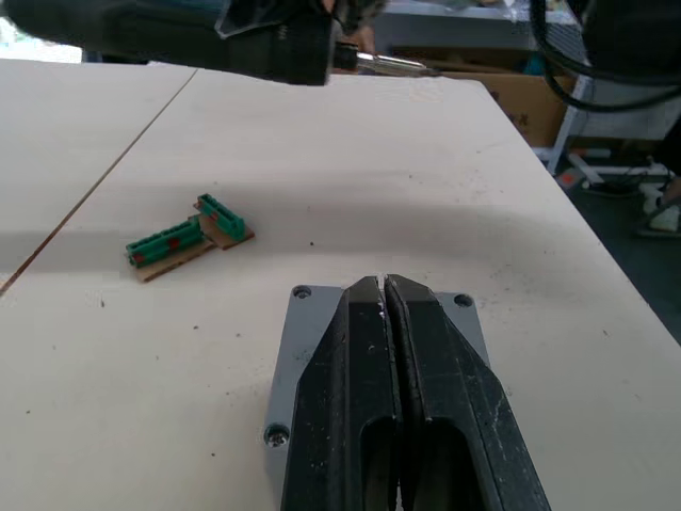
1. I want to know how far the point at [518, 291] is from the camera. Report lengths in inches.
Somewhere near 10.3in.
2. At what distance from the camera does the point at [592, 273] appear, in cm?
Around 27.9cm.
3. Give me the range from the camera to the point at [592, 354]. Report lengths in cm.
22.6cm from the camera.
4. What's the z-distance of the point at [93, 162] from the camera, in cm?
About 36.6cm.
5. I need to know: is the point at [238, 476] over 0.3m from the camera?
No.
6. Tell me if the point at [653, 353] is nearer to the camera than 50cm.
Yes.
